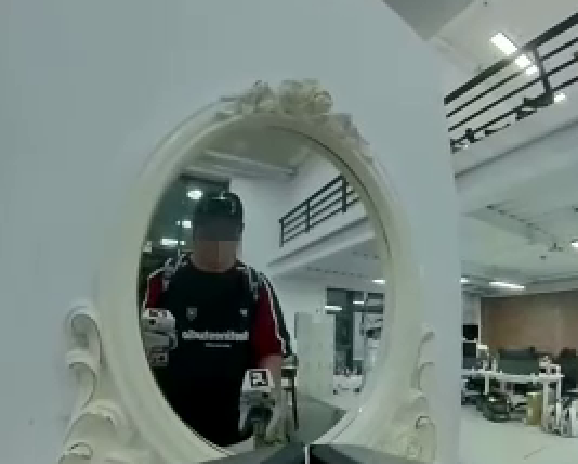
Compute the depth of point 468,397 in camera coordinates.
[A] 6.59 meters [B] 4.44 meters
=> B
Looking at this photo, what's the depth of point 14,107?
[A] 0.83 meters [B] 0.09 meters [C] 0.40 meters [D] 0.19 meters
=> C
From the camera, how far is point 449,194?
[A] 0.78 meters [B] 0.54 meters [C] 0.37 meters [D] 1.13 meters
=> A
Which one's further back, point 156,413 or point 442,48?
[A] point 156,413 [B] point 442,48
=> B
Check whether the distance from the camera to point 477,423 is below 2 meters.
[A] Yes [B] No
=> B
